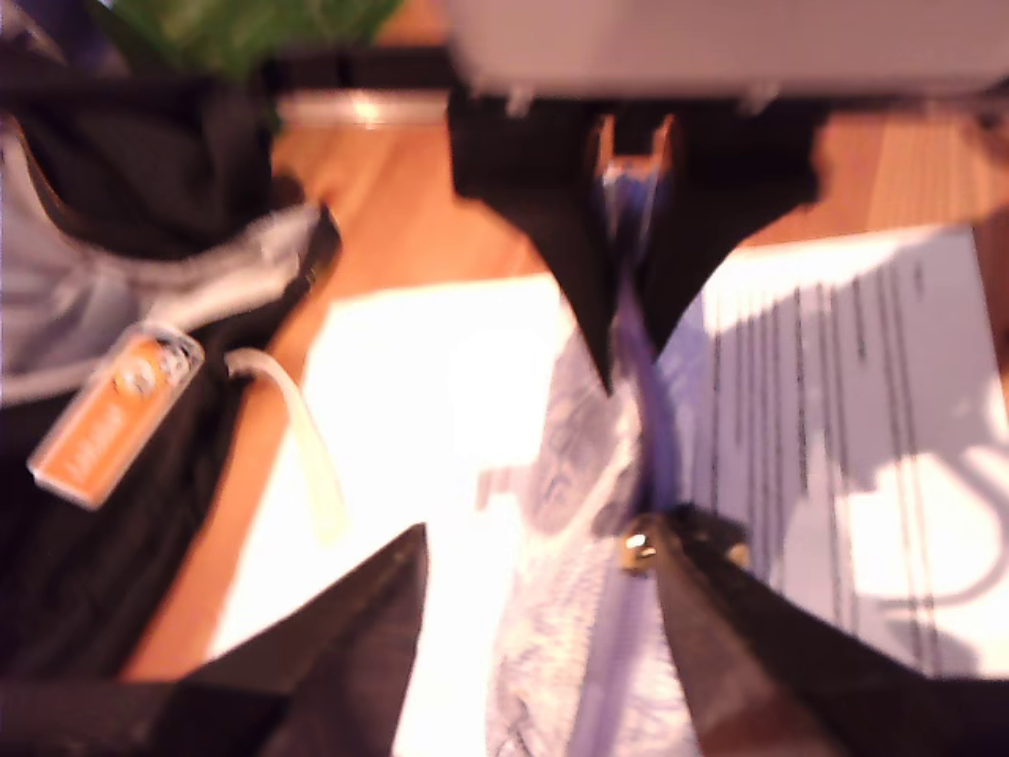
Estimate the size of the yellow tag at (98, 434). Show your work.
Physical size ≈ 10.4 cm
Endpoints: (57, 492), (176, 329)
Apparent size = sqrt((176 - 57)^2 + (492 - 329)^2) = 202 px
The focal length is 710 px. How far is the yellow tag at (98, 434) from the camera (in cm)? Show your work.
Depth = focal length * physical size / apparent size = 710 * 10.4 / 202 = 36.6 cm
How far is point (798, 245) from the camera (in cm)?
30.2
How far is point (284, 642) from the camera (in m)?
0.089
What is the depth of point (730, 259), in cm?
31.1
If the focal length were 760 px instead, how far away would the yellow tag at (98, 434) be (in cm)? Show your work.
Depth = focal length * physical size / apparent size = 760 * 10.4 / 202 = 39.1 cm
